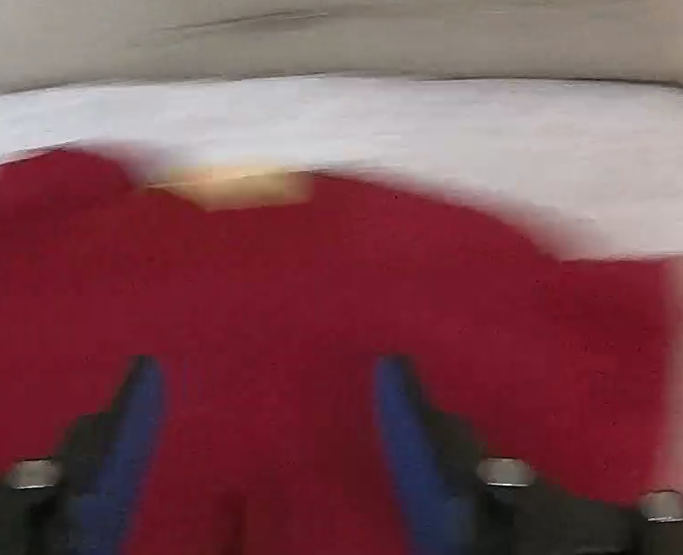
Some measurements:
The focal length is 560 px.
Which object lies further away from the lens, the surface at <138, 296> or the surface at <301, 147>? Tell me briefly.

The surface at <301, 147>, I'd say.

How far from the camera would you say the surface at <583, 155> is? Tell me briefly.

Looks like 265 mm.

What's the spatial distance between the surface at <208, 196> and the surface at <240, 111>? Tell me briefly.

I get 91 mm.

Is the surface at <208, 196> more than 300 mm from where the picture was taken?

No.

Is it more than 300 mm from the camera to the surface at <220, 372>?

No.

Please report the distance between the lens and the surface at <240, 111>. Tell me briefly.

It's about 318 mm away.

Check whether the distance from the camera to the surface at <407, 100> exceeds 600 mm.

No.

